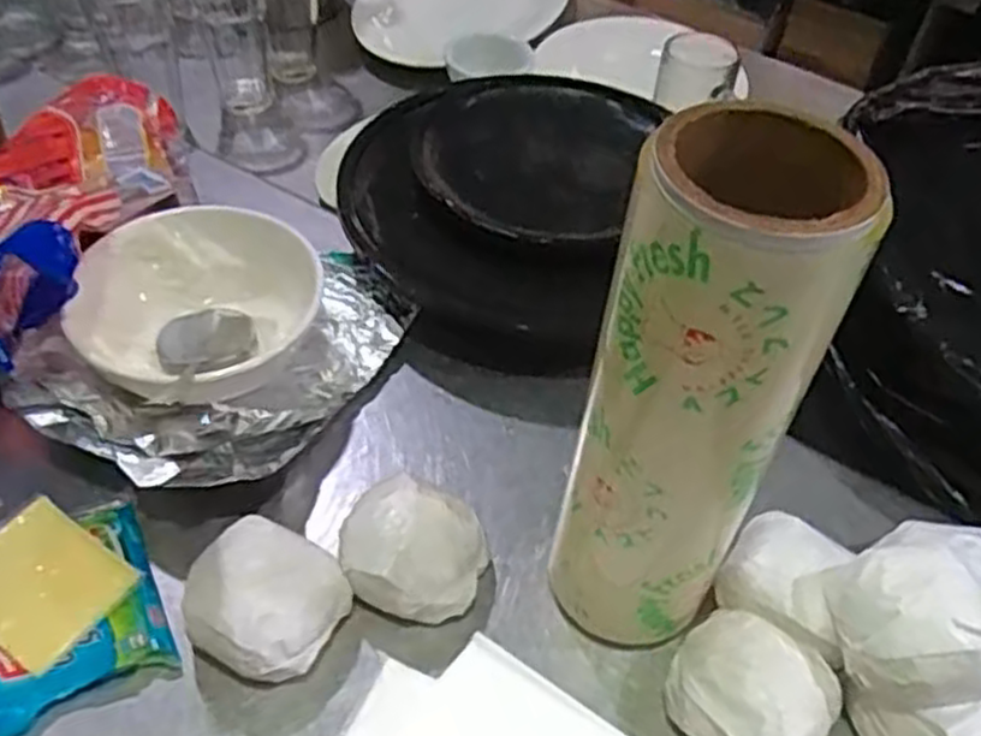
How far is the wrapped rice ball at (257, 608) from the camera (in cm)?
51.9
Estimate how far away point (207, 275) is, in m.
0.601
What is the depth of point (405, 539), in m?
0.519
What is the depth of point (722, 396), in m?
0.409
